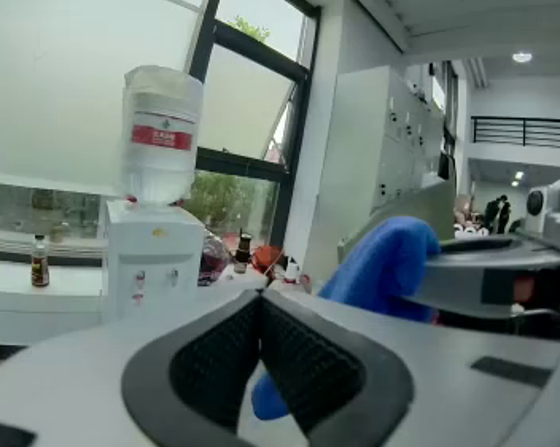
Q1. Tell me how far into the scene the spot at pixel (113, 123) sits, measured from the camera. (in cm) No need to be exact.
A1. Approximately 102 centimeters

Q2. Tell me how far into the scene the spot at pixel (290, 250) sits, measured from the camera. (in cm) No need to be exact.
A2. Approximately 187 centimeters

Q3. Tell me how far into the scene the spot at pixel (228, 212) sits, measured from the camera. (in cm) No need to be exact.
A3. Approximately 181 centimeters

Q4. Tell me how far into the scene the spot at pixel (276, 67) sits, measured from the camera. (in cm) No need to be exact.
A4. Approximately 151 centimeters

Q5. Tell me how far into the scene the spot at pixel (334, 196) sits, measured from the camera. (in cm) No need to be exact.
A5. Approximately 158 centimeters

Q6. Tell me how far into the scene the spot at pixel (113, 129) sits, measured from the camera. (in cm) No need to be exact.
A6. Approximately 103 centimeters

